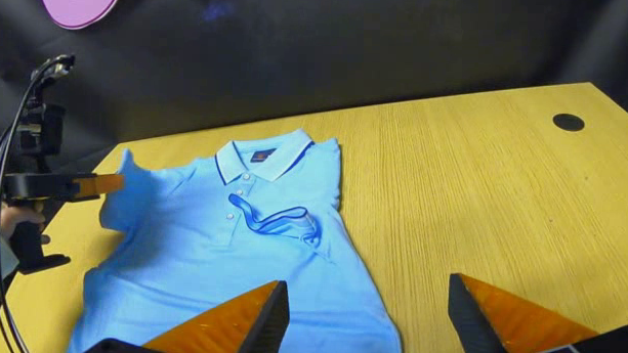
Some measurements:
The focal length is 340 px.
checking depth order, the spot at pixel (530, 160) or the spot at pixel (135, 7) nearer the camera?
The spot at pixel (530, 160)
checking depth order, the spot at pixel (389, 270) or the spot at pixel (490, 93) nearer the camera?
The spot at pixel (389, 270)
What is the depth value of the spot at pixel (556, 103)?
Around 414 mm
